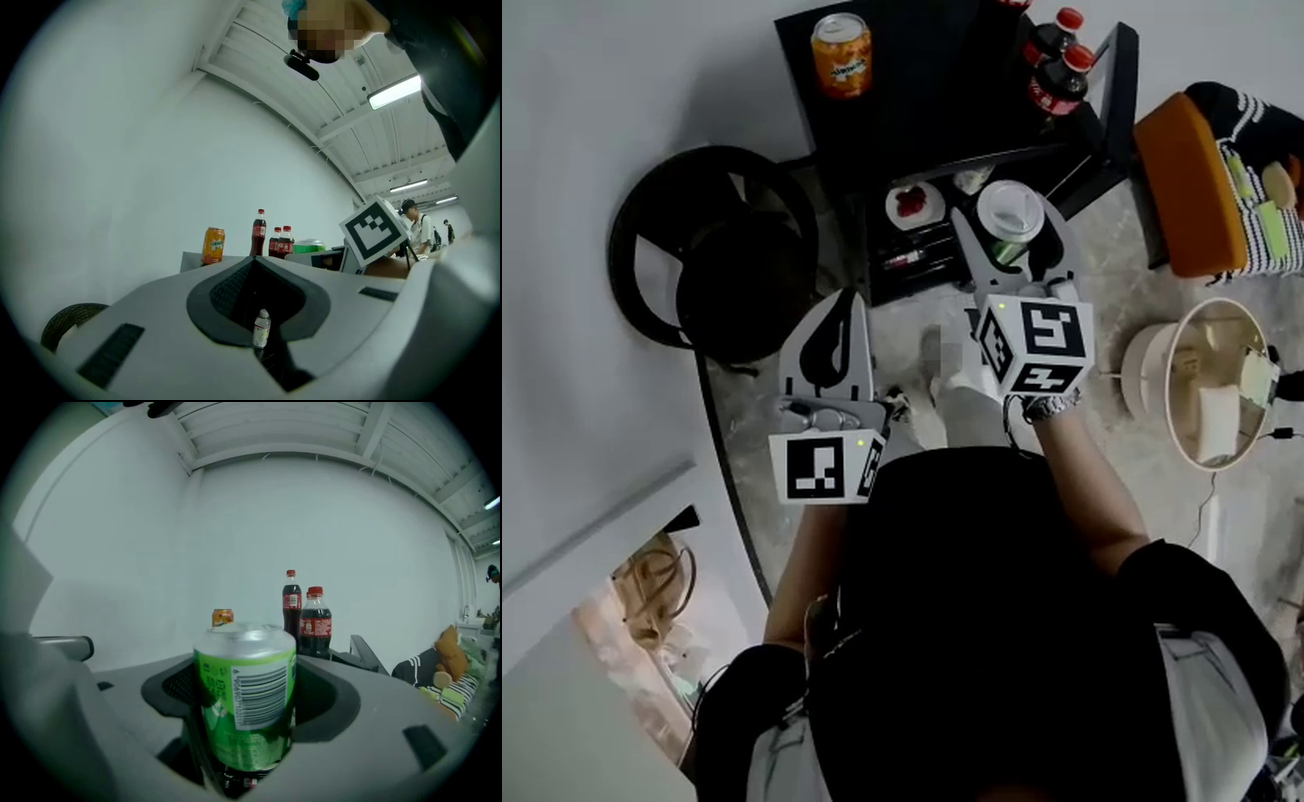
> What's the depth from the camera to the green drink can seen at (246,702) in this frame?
6.3 cm.
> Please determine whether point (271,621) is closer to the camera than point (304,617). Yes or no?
No.
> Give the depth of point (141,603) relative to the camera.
59.6 cm.
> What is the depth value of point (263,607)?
73.1 cm.
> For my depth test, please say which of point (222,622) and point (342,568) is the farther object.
Point (342,568).
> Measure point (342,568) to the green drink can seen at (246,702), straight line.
89.0 cm.
